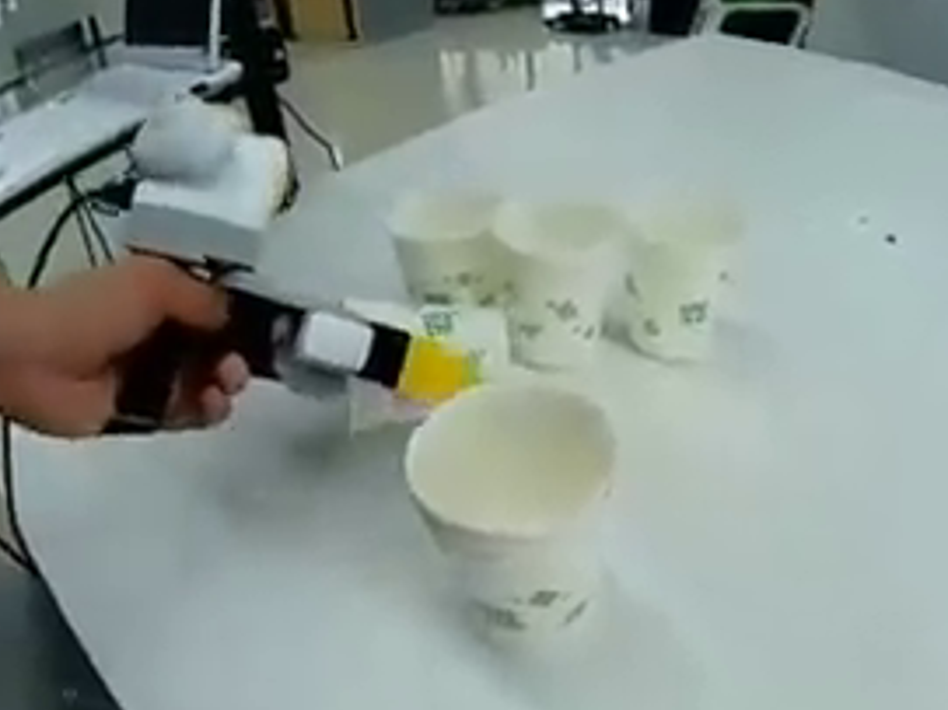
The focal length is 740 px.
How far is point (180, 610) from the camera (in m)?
0.316
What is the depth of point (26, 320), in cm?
23.1
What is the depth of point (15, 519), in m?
0.361
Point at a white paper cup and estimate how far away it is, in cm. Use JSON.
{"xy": [508, 473], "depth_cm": 25.1}
